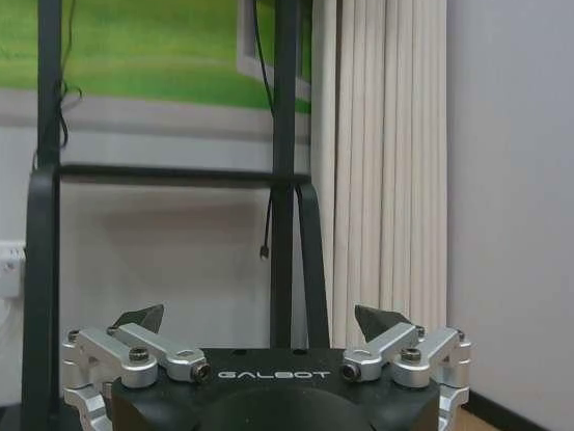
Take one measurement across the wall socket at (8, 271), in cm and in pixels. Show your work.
Real size ≈ 13.1 cm
Edges: (8, 240), (8, 299)
Size in the image = 299 − 240 = 59 px
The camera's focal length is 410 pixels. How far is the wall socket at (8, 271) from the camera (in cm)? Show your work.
Distance from the camera = focal length × real size ÷ size in the image = 410 × 13.1 ÷ 59 = 91.0 cm
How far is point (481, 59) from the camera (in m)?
1.01
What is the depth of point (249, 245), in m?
1.08
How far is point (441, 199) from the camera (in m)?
1.07
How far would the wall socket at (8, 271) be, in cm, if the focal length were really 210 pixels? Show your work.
Distance from the camera = focal length × real size ÷ size in the image = 210 × 13.1 ÷ 59 = 46.6 cm
